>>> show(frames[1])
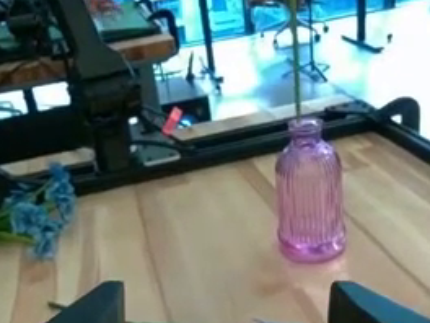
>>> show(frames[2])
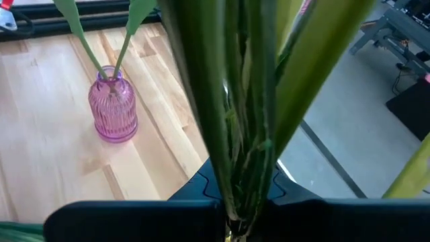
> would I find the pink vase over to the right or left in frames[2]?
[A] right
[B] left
[B] left
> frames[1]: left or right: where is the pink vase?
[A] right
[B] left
[A] right
